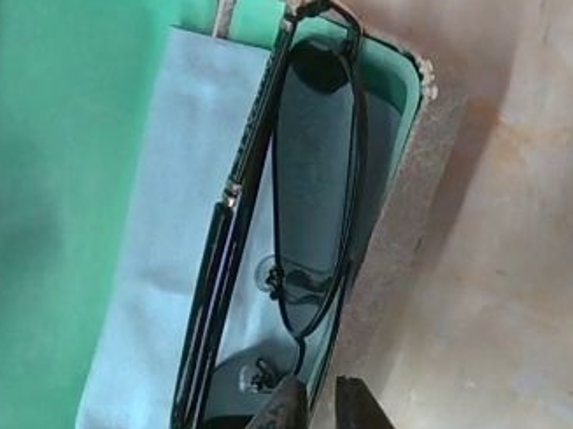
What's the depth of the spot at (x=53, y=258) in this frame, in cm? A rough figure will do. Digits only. 18
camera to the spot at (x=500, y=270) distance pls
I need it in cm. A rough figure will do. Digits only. 15
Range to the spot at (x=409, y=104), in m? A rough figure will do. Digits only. 0.13
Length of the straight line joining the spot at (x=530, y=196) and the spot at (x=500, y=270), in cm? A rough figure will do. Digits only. 2
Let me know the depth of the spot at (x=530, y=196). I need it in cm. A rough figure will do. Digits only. 15
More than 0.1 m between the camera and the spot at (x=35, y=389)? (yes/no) Yes
